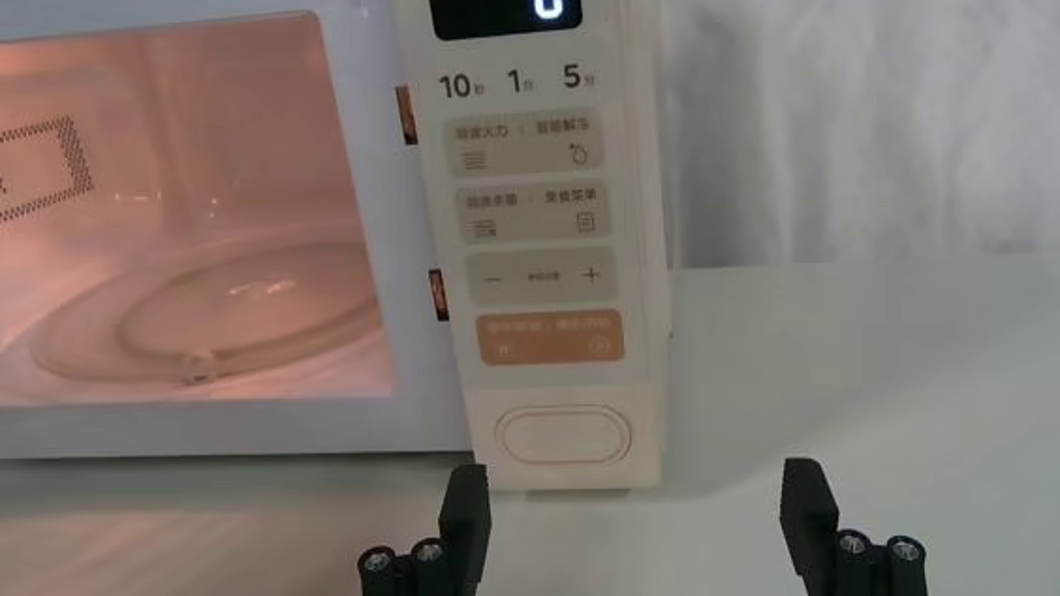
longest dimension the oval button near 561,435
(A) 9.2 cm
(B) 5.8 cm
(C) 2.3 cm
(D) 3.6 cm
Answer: (B)
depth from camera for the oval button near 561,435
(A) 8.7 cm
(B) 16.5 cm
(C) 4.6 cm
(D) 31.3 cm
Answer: (D)
